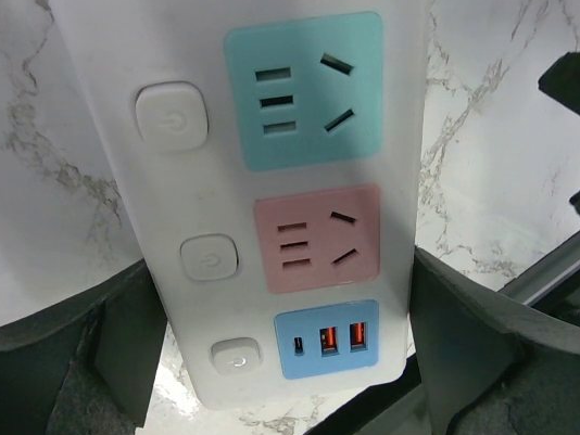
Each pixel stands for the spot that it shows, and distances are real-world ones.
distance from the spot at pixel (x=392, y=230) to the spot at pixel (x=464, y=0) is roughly 10.4 cm
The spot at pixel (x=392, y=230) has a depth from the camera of 11.9 cm.
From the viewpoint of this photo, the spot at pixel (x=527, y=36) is 18.7 cm away.
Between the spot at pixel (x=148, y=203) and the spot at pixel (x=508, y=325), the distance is 8.5 cm.
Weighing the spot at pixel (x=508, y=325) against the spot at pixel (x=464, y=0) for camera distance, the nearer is the spot at pixel (x=508, y=325).
